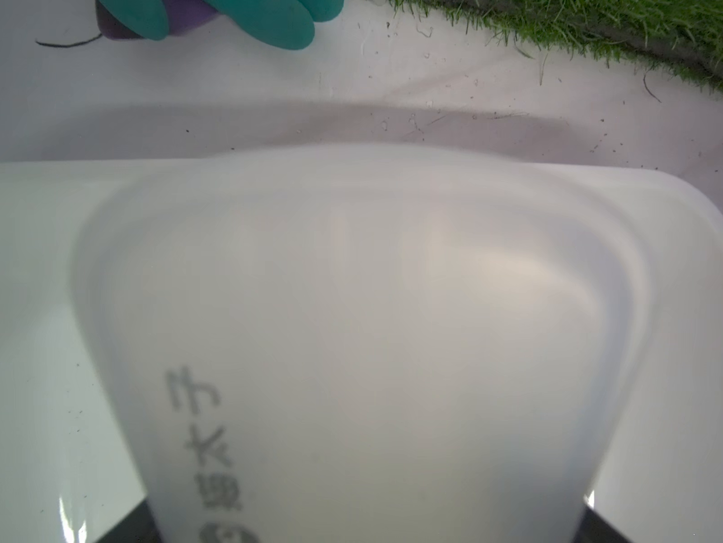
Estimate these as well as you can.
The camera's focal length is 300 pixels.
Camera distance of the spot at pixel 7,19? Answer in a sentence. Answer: I'd estimate 0.177 metres.
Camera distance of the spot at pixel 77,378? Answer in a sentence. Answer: I'd estimate 0.175 metres.
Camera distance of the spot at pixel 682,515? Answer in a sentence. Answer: I'd estimate 0.207 metres.
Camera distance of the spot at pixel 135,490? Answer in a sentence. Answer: I'd estimate 0.178 metres.
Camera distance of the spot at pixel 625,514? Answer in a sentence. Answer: I'd estimate 0.204 metres.
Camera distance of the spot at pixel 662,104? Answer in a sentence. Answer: I'd estimate 0.211 metres.
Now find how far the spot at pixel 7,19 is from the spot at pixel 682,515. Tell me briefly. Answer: About 0.520 metres.
